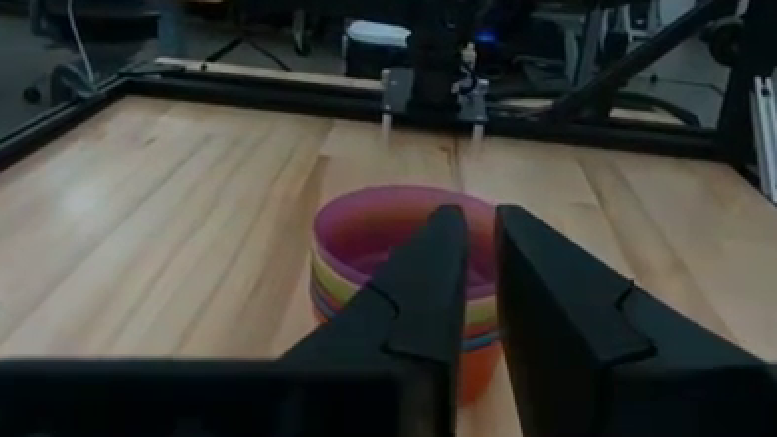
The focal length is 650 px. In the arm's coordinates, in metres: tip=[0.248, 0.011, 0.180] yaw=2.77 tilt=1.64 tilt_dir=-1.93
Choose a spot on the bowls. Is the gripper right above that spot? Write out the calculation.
Bowls: at (368, 233)
Spot straight below the gripper: below the picture
Gap right in the picture: about -0.036 m
Gap up in the picture: about 0.260 m
Picture right, in the arm's axes = (cos(yaw), sin(yaw)) = (cos(2.77), sin(2.77)) = (-0.932, 0.363)
Picture up, in the arm's axes = (-sin(yaw), cos(yaw)) = (-0.363, -0.932)
Move = gap right * picture right + gap up * picture up = -0.036 * (-0.932, 0.363) + 0.260 * (-0.363, -0.932) = (-0.061, -0.255) m
New position = tip + move = (0.248, 0.011) + (-0.061, -0.255) = (0.187, -0.244) m
Length of the move = sqrt((-0.061)^2 + (-0.255)^2) = 0.262 m
Lined up (within 0.02 m)? 0.262 >= 0.02, so no
